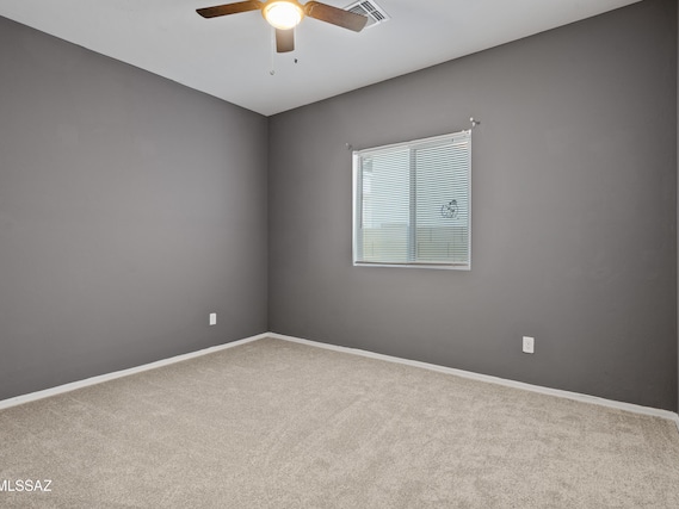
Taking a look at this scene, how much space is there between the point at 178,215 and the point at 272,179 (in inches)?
51.1

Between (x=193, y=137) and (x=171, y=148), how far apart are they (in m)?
0.29

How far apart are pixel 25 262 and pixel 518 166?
372cm

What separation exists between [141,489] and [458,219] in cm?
288

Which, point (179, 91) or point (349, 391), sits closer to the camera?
point (349, 391)

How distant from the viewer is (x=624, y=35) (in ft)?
8.52

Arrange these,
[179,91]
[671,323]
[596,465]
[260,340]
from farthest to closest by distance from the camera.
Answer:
[260,340] → [179,91] → [671,323] → [596,465]

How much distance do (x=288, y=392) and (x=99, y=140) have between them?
253 cm

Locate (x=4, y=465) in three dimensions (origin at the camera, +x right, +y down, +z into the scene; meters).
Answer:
(-1.63, 1.03, 1.81)

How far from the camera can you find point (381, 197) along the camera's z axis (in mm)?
3857

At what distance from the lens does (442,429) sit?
7.43ft

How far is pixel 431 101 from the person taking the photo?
3.43m

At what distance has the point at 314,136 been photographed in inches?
166

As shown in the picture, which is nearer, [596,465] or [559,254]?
[596,465]

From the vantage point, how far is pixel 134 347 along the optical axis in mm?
3317

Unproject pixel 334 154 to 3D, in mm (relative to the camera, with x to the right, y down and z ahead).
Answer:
(-55, -1071, 4078)

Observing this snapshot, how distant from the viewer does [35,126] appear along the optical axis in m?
2.71

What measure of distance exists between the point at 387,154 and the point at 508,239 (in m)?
1.43

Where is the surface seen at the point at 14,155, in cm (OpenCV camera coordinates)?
(-227, -69, 261)

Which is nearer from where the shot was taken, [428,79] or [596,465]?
[596,465]

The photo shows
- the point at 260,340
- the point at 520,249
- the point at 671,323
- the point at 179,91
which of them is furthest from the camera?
the point at 260,340

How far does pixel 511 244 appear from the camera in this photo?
120 inches

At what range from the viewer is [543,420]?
94.9 inches
